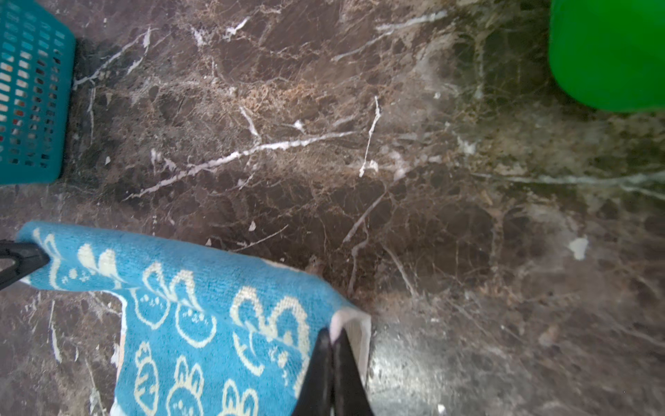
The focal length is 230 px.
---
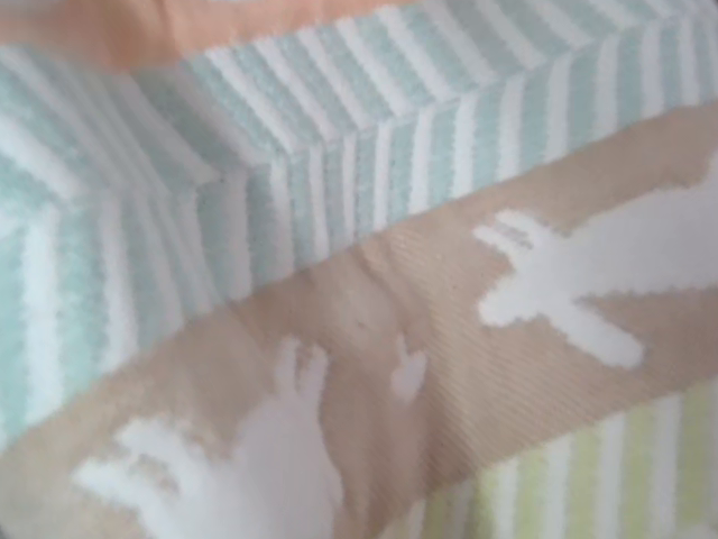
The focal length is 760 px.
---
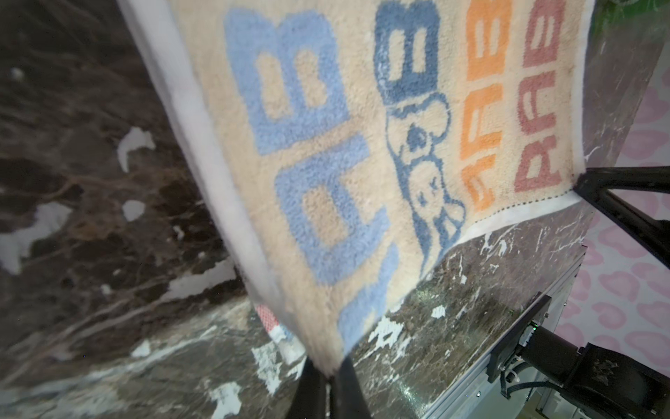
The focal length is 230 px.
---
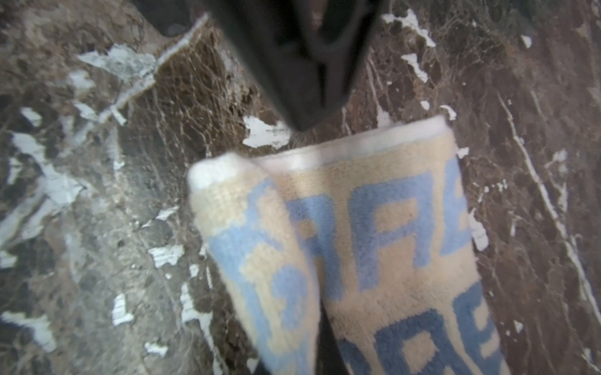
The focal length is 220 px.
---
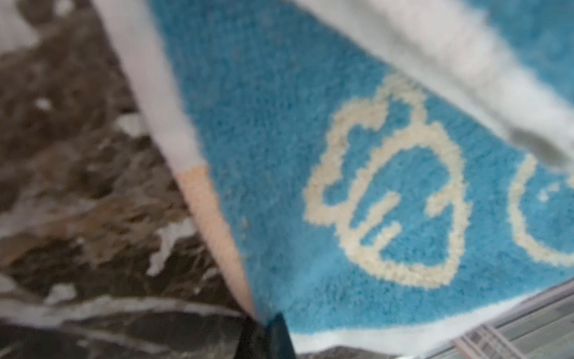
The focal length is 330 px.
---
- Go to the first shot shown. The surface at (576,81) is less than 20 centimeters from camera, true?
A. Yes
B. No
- A
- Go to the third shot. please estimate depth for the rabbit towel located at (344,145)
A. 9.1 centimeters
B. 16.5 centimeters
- A
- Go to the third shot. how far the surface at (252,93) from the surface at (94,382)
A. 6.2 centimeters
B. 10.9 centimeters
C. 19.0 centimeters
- B
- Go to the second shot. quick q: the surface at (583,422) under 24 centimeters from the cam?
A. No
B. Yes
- B
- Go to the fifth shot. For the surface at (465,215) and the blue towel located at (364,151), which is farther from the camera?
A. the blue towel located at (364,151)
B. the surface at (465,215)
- B
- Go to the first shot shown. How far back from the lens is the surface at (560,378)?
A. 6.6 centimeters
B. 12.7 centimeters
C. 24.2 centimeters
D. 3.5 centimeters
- B
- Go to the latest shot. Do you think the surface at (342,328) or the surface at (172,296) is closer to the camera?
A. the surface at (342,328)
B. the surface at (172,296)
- B
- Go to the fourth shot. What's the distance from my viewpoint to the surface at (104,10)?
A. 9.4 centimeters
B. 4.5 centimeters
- A
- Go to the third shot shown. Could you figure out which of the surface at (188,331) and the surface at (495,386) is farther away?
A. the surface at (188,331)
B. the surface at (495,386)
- B
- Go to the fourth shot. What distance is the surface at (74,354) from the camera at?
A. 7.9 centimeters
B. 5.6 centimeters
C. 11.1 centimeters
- A
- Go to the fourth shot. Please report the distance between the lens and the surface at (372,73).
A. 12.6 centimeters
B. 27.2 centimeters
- A
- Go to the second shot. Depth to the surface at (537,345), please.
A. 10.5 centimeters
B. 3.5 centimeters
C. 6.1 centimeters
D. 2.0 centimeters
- A
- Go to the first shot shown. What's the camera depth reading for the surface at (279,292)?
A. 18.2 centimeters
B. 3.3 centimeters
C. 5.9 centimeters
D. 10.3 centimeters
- D
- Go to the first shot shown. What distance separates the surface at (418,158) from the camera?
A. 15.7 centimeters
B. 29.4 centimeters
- A
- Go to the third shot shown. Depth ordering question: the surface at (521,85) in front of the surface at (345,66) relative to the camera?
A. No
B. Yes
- A
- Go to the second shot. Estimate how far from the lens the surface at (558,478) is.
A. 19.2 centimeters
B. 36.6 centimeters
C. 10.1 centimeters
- C
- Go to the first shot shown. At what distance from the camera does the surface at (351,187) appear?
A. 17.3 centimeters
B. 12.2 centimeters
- A
